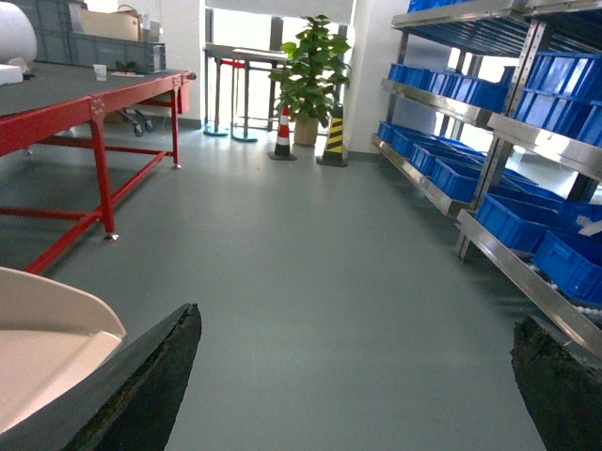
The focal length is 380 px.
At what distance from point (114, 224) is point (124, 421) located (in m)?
2.406

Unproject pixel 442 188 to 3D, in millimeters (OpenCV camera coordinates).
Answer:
(906, -309, 2538)

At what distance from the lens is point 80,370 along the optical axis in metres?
0.257

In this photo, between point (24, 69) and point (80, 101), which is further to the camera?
point (24, 69)

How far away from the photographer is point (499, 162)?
2167mm

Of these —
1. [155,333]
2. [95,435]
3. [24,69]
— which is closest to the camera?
[95,435]

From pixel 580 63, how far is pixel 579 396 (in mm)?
1946

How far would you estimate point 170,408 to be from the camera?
0.286 ft

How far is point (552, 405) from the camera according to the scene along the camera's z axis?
82 millimetres

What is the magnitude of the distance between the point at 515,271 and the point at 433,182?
109.3cm

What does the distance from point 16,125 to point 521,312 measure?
7.872 feet

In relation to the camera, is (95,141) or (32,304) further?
(95,141)

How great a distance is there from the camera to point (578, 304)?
1566mm

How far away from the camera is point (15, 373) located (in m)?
0.265

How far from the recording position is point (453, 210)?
2384 mm

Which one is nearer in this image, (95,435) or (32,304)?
(95,435)

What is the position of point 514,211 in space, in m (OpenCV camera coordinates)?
(1.195, -0.129, 2.168)

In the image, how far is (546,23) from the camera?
184.2cm

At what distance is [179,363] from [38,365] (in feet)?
0.841

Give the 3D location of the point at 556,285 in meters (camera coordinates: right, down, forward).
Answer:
(1.077, 0.223, 1.626)

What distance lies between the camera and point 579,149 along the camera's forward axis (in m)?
1.416

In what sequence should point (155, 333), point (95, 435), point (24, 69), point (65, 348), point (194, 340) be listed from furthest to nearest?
point (24, 69) → point (65, 348) → point (194, 340) → point (155, 333) → point (95, 435)
